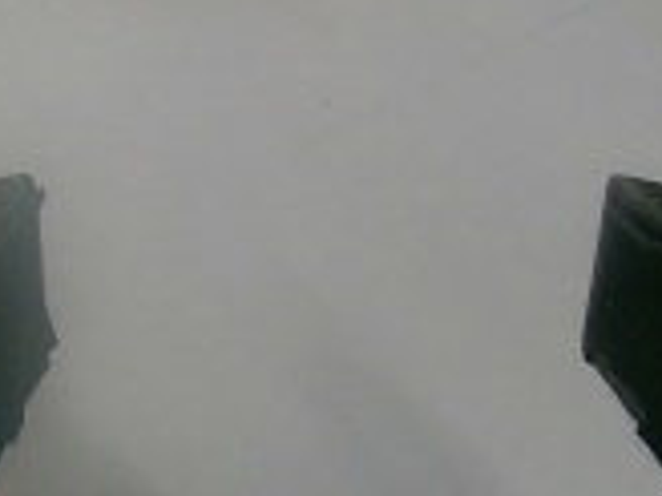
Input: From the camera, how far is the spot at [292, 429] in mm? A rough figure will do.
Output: 150 mm
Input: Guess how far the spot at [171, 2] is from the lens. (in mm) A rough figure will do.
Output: 227 mm
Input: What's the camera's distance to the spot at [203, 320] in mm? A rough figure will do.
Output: 158 mm
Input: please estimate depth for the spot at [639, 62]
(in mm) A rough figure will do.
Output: 322 mm
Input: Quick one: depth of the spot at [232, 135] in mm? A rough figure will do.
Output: 198 mm
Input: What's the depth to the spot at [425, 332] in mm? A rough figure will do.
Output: 180 mm
